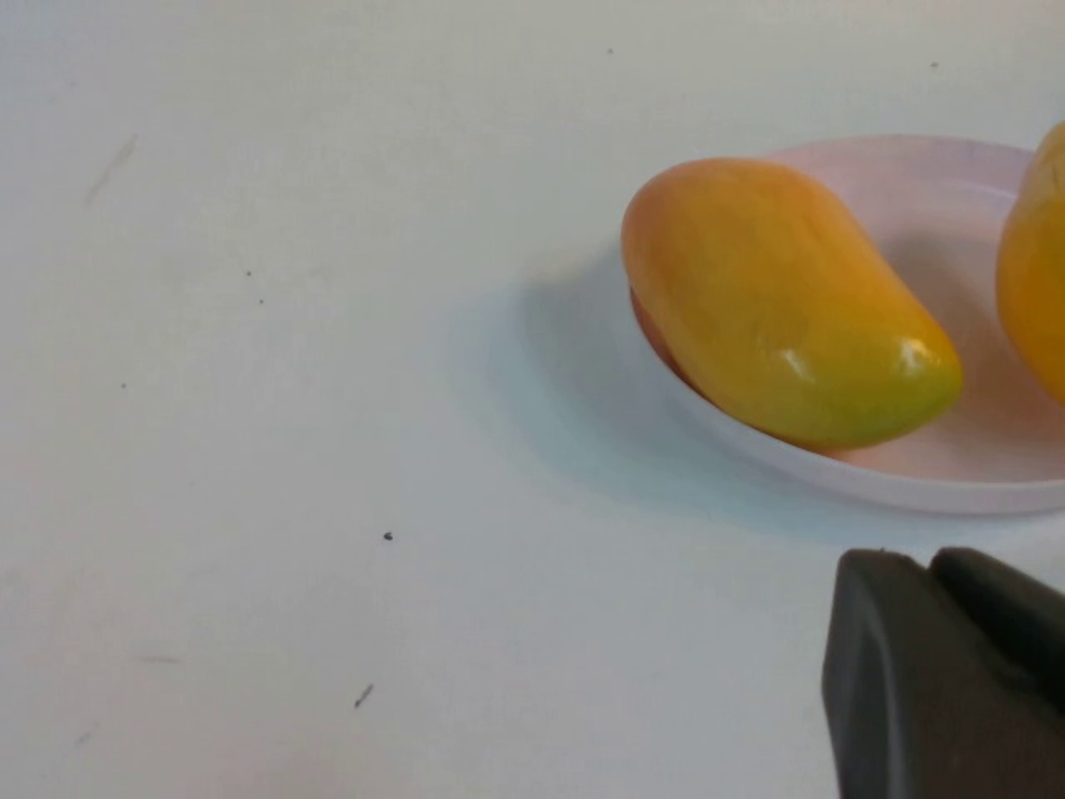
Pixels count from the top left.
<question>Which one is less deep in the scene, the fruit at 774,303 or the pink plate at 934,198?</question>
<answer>fruit</answer>
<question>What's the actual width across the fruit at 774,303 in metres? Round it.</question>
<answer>0.06</answer>
